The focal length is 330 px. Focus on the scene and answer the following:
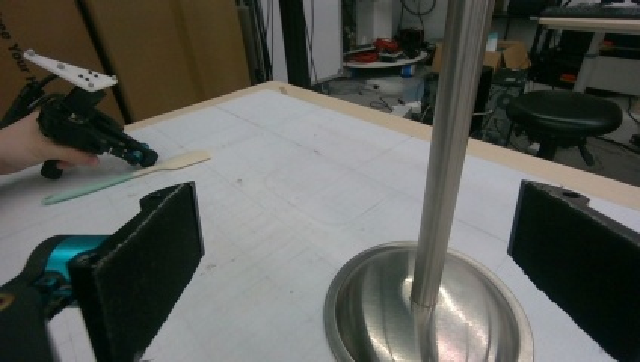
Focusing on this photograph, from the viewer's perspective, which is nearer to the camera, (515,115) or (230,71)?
(515,115)

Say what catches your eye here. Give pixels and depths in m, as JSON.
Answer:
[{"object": "metal stand", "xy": [444, 151], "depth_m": 0.173}]

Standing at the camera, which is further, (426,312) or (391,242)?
(391,242)

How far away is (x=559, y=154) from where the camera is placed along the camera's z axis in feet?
4.041

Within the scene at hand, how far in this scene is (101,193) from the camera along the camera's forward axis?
0.426 metres

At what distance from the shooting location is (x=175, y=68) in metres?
1.844

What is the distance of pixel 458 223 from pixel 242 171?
27.8cm

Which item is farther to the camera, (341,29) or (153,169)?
(341,29)

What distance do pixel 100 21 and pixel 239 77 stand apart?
2.573ft

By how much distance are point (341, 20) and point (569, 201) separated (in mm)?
3153

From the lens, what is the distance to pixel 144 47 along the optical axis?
1.704m

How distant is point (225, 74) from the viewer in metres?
2.054

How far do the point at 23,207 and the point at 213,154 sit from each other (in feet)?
0.795

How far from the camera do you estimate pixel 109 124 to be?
1.480 ft

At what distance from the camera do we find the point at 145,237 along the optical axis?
66 mm

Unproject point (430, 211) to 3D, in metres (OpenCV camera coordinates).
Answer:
(0.067, 0.019, 0.197)

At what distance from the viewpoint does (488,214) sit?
0.333 meters

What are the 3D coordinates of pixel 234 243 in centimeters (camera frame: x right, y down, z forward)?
(-8.4, 6.3, 32.6)
